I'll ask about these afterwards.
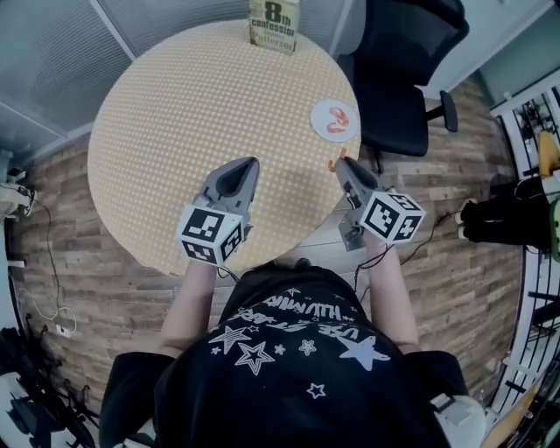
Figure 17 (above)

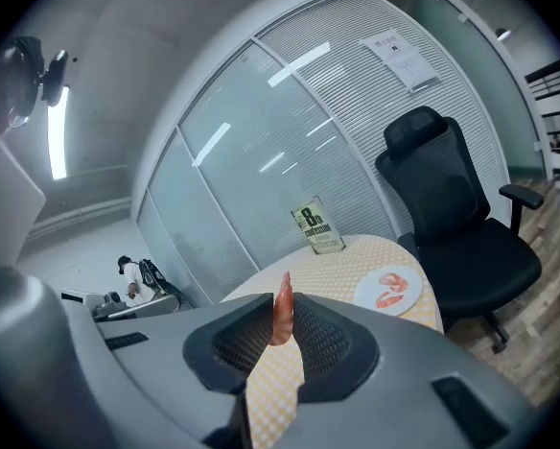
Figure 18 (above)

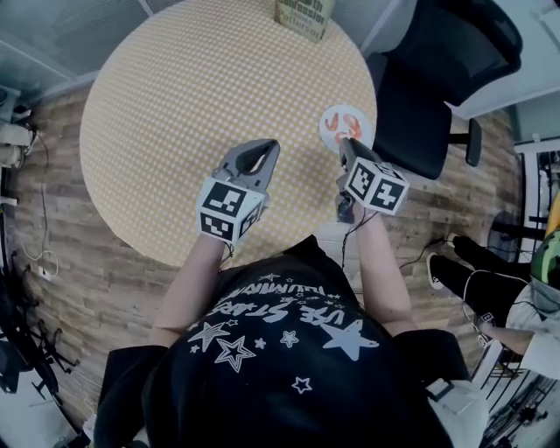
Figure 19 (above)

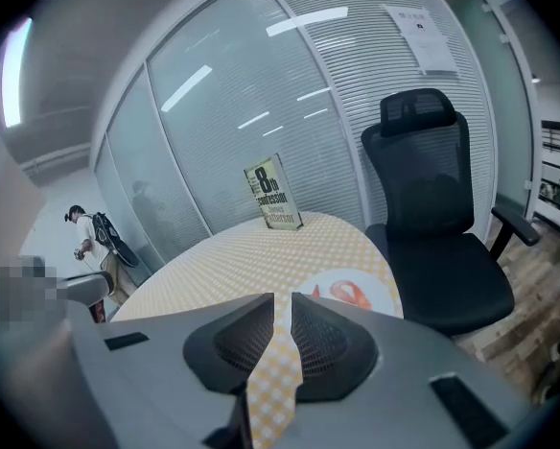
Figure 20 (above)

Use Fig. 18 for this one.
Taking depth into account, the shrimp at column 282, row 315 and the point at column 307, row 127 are 0.97m apart.
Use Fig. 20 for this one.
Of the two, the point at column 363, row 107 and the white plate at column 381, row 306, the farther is the point at column 363, row 107.
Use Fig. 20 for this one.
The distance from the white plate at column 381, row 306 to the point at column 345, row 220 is 0.69m.
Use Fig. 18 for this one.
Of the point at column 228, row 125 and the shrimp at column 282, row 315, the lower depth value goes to the shrimp at column 282, row 315.
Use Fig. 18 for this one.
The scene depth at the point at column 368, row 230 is 0.83m.
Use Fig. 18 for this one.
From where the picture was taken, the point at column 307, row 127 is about 0.79m away.
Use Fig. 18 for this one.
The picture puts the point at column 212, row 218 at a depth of 1.26m.
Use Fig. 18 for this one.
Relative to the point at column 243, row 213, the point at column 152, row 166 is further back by 0.32m.
